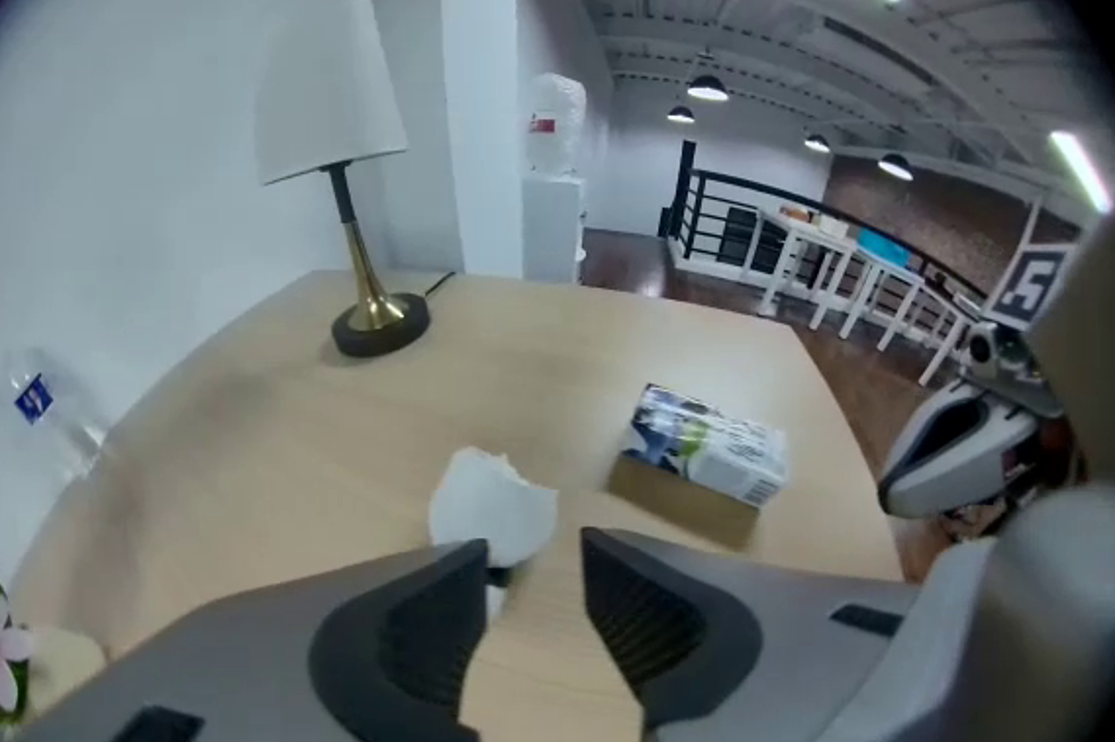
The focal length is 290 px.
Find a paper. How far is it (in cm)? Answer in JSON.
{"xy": [494, 506], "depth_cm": 13.5}
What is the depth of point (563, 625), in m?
0.14
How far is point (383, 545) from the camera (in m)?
0.17
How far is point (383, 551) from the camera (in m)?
0.17
